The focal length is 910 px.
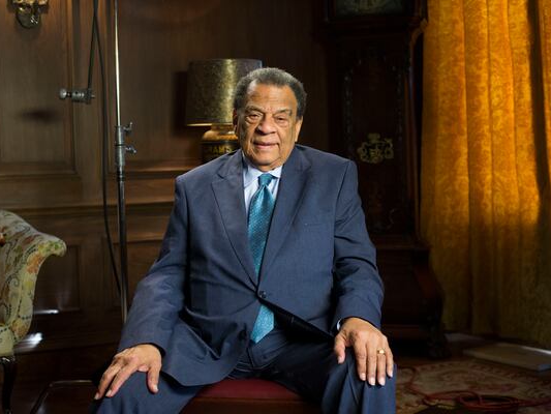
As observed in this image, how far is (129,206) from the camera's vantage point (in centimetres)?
434

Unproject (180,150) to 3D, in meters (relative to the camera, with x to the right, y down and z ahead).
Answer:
(-0.47, -0.28, 4.46)

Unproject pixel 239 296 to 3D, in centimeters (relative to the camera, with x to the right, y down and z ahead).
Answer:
(-9, 23, 236)

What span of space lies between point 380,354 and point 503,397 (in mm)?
1628

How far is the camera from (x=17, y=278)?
3.40 meters

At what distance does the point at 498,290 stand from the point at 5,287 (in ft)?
7.94

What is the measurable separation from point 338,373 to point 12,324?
5.64ft

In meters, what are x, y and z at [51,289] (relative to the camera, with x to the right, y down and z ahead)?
(-1.03, 0.38, 4.18)

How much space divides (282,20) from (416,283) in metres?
1.49

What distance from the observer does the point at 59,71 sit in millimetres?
4138

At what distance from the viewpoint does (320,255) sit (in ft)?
7.88

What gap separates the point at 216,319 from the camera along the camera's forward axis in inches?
93.0

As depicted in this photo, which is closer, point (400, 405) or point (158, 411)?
point (158, 411)

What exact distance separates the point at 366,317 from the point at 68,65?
7.92ft

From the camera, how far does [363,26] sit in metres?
4.30

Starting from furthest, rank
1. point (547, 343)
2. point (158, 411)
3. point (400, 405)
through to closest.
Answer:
point (547, 343)
point (400, 405)
point (158, 411)

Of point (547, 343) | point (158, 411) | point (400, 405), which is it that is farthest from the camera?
point (547, 343)

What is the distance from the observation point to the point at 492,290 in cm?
463

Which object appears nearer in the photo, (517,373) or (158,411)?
(158,411)

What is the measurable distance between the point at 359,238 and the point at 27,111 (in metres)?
2.18

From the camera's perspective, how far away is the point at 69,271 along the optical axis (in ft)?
13.9

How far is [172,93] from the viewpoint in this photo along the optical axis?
4.44 meters

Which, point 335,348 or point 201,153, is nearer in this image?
point 335,348
